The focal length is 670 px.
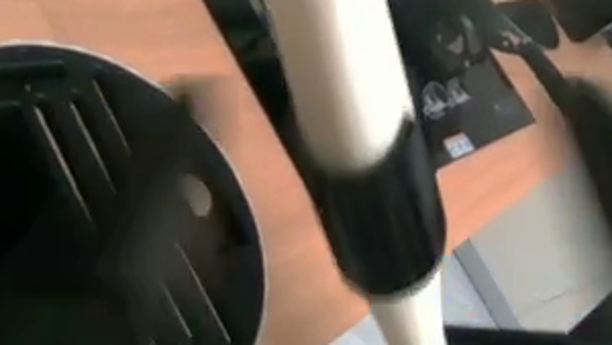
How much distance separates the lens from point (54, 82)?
0.232 meters

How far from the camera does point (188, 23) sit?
2.088 ft

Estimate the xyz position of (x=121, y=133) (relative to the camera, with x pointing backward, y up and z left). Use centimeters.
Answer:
(-24.7, 1.5, 6.8)

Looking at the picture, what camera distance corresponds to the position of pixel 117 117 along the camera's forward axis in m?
0.247

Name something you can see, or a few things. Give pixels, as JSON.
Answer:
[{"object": "holder", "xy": [52, 258]}, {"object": "handle", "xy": [304, 15]}]

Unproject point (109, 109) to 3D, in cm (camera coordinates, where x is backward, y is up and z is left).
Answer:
(-24.5, 2.4, 7.2)

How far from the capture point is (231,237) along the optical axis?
0.251m

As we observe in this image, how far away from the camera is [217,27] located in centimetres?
66.8

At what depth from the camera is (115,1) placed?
0.588 metres

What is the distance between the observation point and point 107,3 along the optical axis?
0.581m

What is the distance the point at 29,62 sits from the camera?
228 mm
